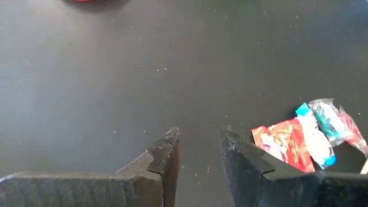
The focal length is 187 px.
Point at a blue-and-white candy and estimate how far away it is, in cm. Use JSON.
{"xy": [314, 136], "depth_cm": 26.5}
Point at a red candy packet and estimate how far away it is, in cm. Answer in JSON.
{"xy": [283, 143], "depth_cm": 26.7}
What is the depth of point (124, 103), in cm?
28.2
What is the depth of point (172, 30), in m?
0.305
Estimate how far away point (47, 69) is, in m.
0.286
